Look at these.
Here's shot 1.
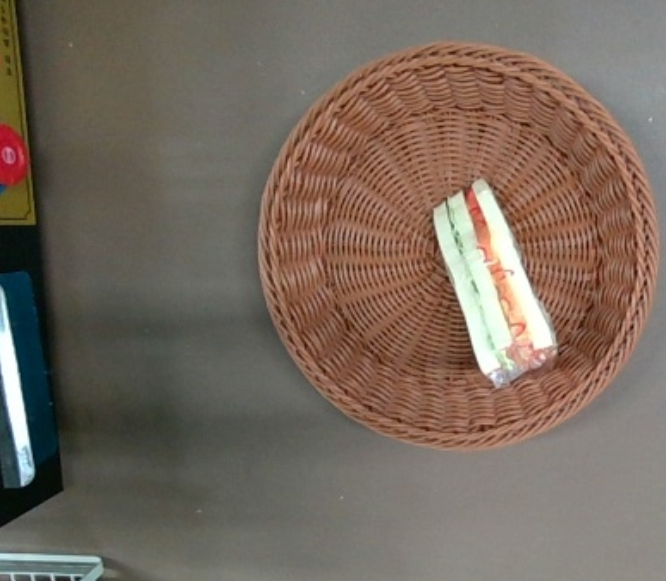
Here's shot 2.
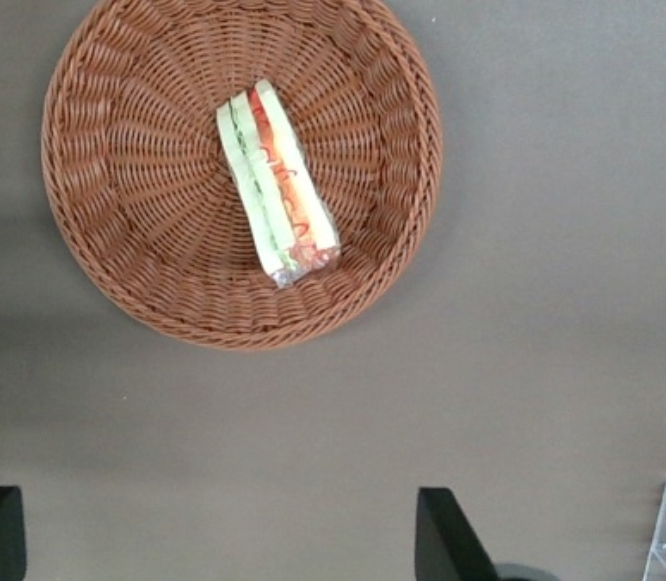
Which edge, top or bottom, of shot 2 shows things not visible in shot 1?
bottom

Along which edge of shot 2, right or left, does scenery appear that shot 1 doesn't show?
right

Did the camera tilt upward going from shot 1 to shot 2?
no

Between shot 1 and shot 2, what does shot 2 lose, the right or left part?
left

